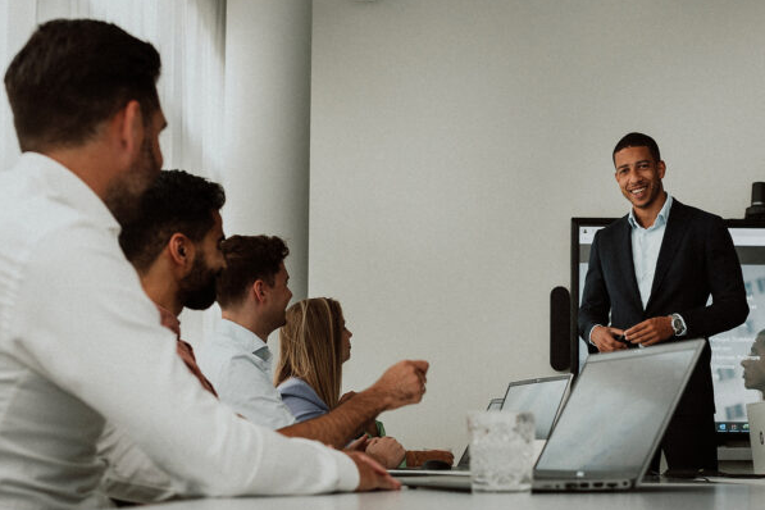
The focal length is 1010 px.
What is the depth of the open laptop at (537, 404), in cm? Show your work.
Edge pixels: (568, 373), (539, 440)
Real span ≈ 18.9 cm
Apparent span = √((568 - 539)² + (440 - 373)²) = 73 px
Distance from the camera = focal length × real span / apparent span = 1010 × 18.9 / 73 = 261.5 cm
